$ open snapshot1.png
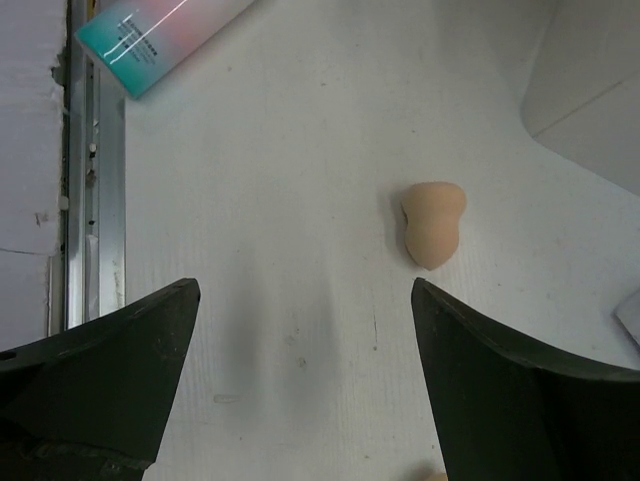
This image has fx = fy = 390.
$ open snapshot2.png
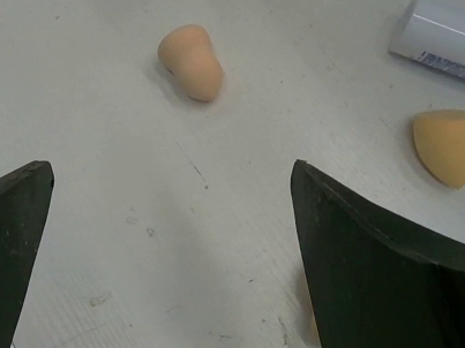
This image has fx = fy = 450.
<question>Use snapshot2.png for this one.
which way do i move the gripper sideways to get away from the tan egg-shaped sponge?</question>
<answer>left</answer>
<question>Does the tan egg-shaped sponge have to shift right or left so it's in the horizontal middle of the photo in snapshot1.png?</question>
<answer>left</answer>
